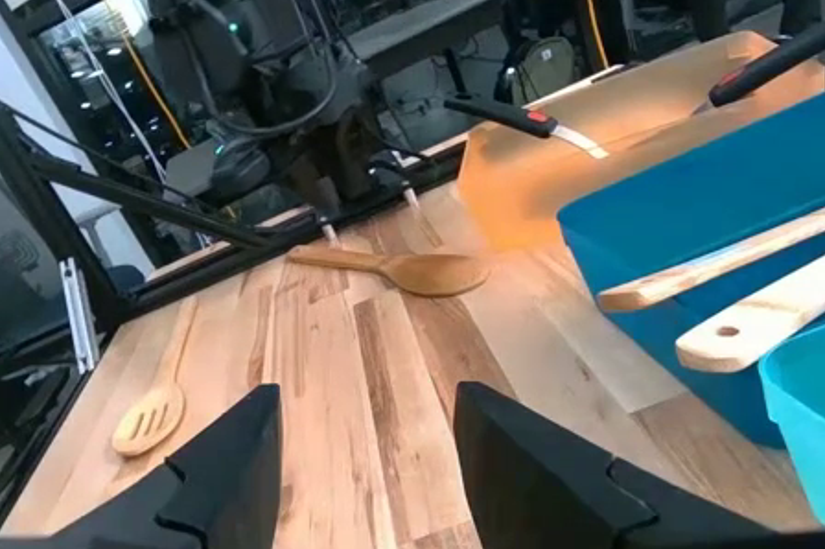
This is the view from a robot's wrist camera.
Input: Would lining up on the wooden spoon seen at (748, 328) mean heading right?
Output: yep
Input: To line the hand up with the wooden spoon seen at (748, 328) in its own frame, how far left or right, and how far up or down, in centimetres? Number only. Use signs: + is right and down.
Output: 14.1, 2.8
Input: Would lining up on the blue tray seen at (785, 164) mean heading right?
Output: yep
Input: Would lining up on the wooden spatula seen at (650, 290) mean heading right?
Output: yep
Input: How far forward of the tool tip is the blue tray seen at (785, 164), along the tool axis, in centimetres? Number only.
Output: 29.2
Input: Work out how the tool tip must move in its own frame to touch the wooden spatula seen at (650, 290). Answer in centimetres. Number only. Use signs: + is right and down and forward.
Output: 12.0, 2.4, 13.0
